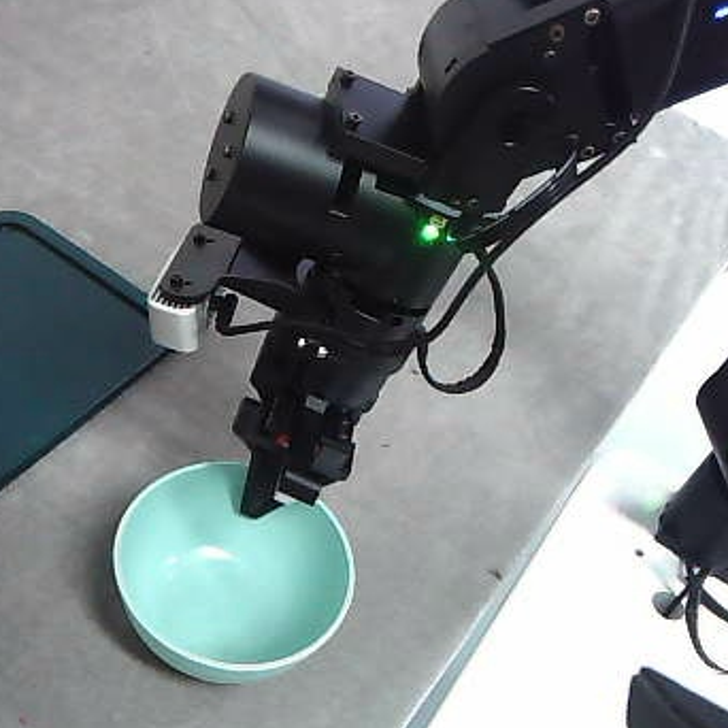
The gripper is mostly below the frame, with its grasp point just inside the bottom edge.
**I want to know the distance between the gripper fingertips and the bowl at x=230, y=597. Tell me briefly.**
It's 40.1 cm.

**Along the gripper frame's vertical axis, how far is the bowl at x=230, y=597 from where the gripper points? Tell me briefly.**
The gripper should go 17.7 cm down.

